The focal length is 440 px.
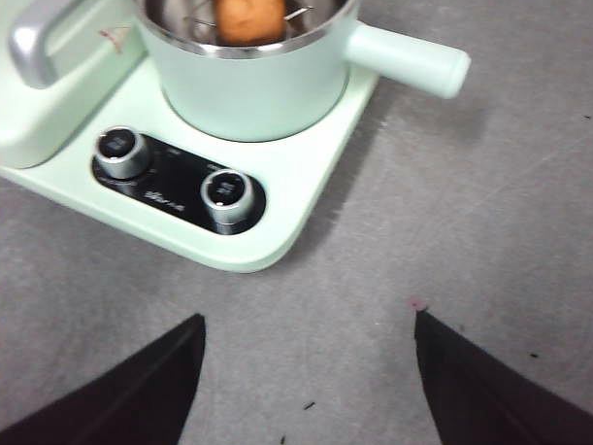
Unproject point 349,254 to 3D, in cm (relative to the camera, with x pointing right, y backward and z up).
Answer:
(4.3, -34.8, -2.5)

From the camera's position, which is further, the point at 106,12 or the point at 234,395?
the point at 106,12

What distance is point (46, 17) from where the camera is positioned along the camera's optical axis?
296 millimetres

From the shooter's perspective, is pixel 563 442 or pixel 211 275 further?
pixel 211 275

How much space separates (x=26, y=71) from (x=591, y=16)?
21.81 inches

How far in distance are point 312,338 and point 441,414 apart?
0.22 metres

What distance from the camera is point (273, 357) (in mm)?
312

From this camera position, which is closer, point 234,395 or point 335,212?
point 234,395

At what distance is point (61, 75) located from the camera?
319 mm

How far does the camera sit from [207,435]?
290 mm

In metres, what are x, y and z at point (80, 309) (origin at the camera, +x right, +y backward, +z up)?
(-0.160, -0.330, -0.064)

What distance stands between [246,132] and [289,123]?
3.3cm

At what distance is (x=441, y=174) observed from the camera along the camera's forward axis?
382mm

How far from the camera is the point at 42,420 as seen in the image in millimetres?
74

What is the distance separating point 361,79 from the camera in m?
0.36

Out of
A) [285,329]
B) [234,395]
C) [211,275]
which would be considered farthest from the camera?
[211,275]

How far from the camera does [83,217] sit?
1.203ft

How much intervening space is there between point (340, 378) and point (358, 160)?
0.613 ft

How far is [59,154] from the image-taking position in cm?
32.7

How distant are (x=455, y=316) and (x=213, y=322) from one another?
180 millimetres

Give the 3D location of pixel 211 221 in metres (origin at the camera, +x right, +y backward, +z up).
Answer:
(-0.058, -0.300, 0.001)

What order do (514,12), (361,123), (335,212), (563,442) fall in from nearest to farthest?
(563,442) < (335,212) < (361,123) < (514,12)

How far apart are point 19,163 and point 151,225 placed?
4.22 inches
